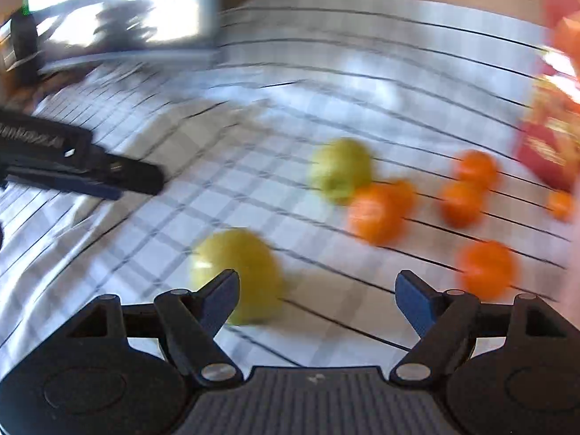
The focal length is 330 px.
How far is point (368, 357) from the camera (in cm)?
19.1
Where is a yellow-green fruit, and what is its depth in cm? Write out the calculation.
Location: (237, 249)
Opposite edges: (203, 242), (276, 309)
Apparent size = √((276 - 203)² + (309 - 242)²) = 99 px
True size ≈ 6.2 cm
Depth = focal length × true size / apparent size = 330 × 6.2 / 99 = 20.7 cm
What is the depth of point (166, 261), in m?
0.25
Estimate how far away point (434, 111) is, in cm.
35.6
